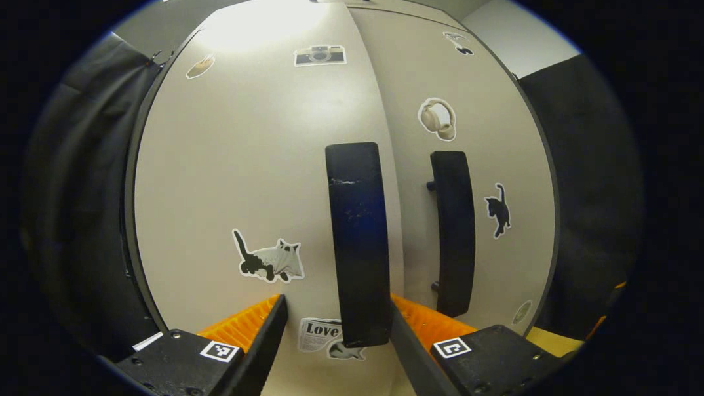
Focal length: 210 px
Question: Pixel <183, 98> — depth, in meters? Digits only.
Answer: 0.137

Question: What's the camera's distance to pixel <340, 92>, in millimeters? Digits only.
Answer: 151

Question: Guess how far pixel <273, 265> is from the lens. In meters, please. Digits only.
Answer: 0.132

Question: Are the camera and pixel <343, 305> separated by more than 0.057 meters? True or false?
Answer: True

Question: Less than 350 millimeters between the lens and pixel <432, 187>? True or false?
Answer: True

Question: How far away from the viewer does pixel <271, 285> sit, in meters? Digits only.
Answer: 0.130

